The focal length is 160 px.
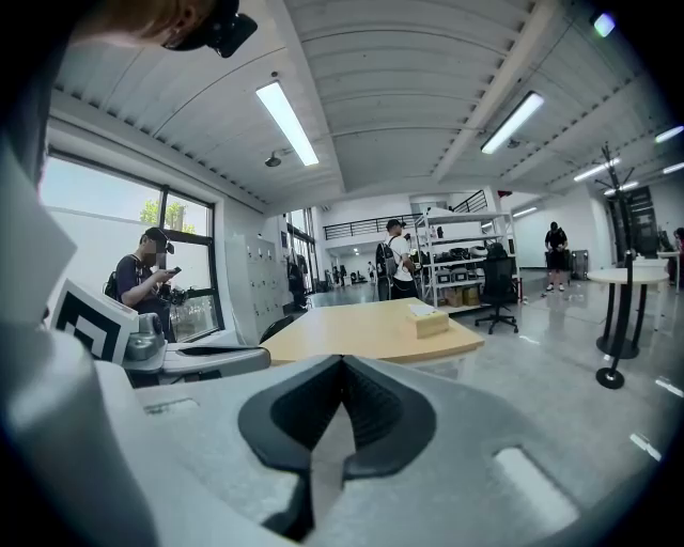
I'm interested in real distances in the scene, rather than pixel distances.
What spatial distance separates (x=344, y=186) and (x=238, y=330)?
10.618 ft

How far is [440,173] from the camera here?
249.8 cm

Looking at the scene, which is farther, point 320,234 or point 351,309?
point 320,234

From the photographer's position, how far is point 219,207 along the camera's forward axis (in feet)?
7.08

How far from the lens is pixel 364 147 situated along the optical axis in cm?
201.0

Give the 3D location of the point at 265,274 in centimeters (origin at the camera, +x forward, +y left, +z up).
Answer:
(252.7, 131.6, 0.3)

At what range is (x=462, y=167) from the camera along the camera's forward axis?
242.2cm

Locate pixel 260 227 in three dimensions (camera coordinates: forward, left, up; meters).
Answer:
(3.144, 1.802, 1.010)

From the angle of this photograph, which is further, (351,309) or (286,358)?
(351,309)

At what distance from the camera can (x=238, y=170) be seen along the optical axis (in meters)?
1.95

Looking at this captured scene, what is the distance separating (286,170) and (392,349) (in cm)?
283.8

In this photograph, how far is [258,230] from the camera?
3.06m

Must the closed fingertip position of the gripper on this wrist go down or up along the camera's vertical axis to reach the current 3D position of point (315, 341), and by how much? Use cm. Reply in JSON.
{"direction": "down", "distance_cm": 27.4}

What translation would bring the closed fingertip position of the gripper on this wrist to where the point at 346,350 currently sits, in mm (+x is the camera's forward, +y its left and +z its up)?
(511, -16, -259)

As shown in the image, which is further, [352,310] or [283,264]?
[283,264]

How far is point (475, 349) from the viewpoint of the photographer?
460 mm

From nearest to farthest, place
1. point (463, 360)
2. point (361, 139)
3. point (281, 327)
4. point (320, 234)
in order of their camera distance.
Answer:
point (463, 360) → point (281, 327) → point (361, 139) → point (320, 234)

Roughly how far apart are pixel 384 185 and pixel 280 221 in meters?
2.73

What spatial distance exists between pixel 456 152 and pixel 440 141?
0.30m

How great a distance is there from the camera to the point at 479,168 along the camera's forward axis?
237.2 centimetres

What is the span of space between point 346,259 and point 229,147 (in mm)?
4203

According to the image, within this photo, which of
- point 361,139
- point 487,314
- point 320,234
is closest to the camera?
point 361,139

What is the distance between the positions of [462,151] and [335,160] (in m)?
1.97

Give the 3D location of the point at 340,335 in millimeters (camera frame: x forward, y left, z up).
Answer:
(794, 21, -317)

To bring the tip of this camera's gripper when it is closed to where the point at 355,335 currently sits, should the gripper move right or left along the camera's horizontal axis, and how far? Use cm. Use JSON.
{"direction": "right", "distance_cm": 6.1}

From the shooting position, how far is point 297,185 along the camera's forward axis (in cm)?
278.3

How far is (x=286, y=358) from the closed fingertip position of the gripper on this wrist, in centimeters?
59.3
